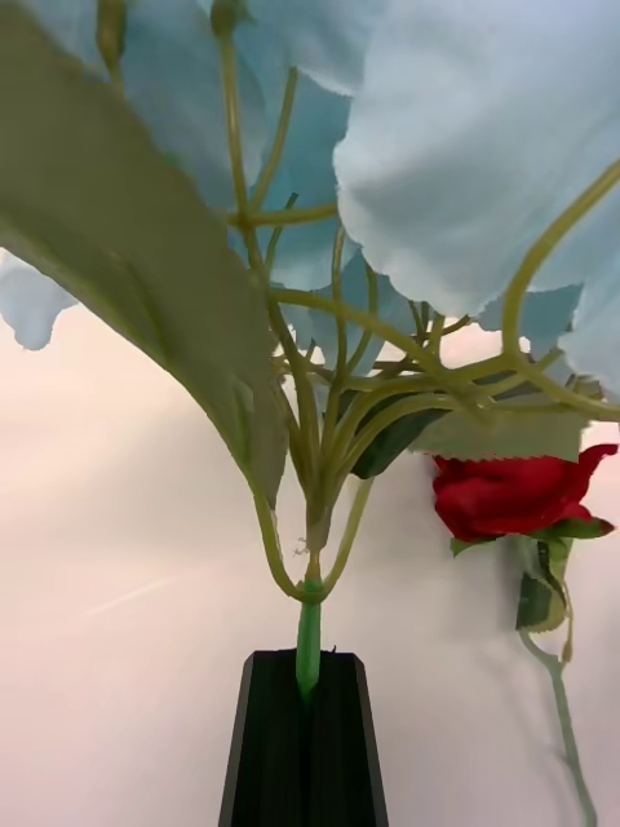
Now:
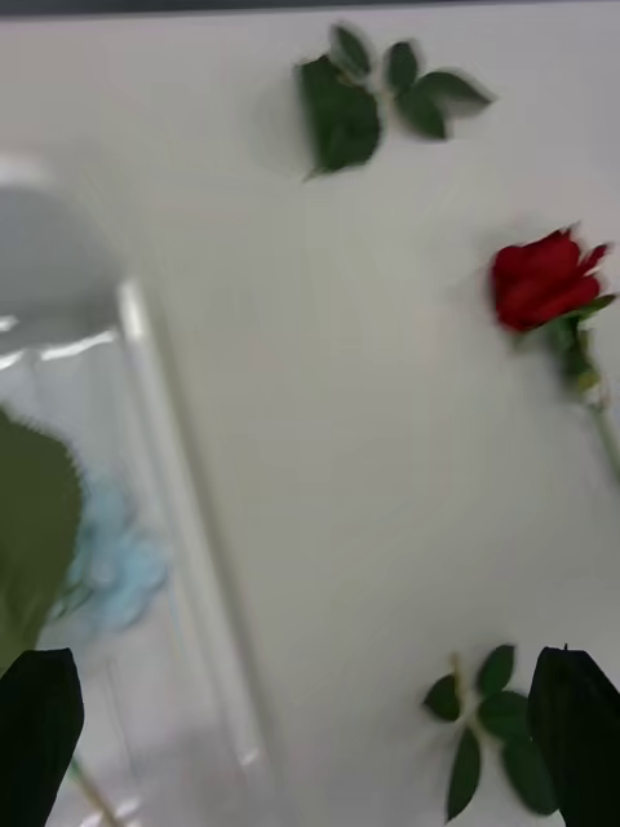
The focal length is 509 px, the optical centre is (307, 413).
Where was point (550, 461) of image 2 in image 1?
[473, 717]
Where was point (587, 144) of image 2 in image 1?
out of view
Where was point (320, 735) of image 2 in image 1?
out of view
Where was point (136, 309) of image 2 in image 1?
out of view
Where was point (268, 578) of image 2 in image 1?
out of view
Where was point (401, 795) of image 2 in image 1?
out of view
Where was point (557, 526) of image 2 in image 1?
[462, 813]
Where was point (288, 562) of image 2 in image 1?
out of view
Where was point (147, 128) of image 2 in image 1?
out of view
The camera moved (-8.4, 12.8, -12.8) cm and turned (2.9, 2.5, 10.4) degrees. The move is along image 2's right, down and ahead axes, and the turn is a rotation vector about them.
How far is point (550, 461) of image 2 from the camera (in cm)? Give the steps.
Match in image 1: (473, 717)
Lens distortion: small
Without the rotation = (473, 717) rotated by (-2.9, -2.5, -10.4) degrees = (508, 714)
Disparity in y = 714 − 461 = 253 px
Pixels from centre = 714 − 413 = 301 px
Depth = (focal length × move down − pixels from centre × move ahead) / disparity = (509 × 12.8 − 301 × (-12.8)) / 253 = (6515.2 − (-3852.8)) / 253 = 10368 / 253 = 41.0 cm
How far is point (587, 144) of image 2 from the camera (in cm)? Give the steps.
Match in image 1: out of view, so can't triangulate
Estimated depth ≈ 47.4 cm
